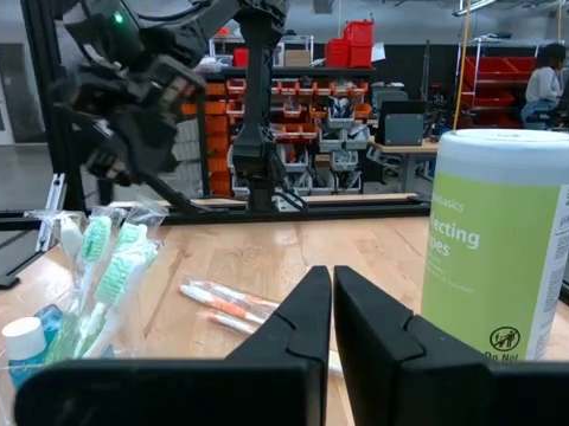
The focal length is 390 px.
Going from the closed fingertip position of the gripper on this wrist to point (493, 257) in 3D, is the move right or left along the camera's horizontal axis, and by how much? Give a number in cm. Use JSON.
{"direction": "right", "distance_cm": 14.5}

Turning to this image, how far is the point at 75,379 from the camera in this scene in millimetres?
35

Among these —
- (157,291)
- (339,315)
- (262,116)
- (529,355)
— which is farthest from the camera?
(262,116)

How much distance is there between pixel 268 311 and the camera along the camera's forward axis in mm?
446

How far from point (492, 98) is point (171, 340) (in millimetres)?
4110

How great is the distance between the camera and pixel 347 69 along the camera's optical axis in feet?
7.08

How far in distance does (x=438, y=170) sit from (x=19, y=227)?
0.76 meters

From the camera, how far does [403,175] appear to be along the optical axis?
252.7cm

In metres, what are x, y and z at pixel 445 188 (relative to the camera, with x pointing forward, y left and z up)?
(0.308, -0.130, 0.020)

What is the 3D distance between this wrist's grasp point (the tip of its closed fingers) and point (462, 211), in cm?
22.3

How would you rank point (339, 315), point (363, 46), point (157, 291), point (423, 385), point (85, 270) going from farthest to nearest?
point (363, 46) > point (157, 291) > point (85, 270) > point (339, 315) > point (423, 385)

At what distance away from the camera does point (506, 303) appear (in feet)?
0.95

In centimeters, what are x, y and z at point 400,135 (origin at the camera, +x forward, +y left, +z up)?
(224.4, -68.1, 45.6)

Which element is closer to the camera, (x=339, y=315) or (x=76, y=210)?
(x=339, y=315)

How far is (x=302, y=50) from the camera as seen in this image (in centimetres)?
223.6

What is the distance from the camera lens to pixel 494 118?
362.9cm

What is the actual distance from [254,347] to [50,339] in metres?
0.27

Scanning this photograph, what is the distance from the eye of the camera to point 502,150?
265mm

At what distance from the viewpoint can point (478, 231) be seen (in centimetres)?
28.5

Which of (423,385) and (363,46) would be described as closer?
(423,385)

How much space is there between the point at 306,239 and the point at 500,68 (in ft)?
13.88

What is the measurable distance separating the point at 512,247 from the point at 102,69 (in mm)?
404

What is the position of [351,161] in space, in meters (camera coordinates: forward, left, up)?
(2.298, -0.403, 0.308)

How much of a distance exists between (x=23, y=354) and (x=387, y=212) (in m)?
0.65

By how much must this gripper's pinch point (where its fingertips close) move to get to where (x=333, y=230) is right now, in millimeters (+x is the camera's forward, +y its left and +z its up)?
(594, -78, -12)

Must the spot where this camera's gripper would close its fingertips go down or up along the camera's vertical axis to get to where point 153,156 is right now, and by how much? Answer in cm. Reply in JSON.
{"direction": "up", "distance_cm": 7.8}
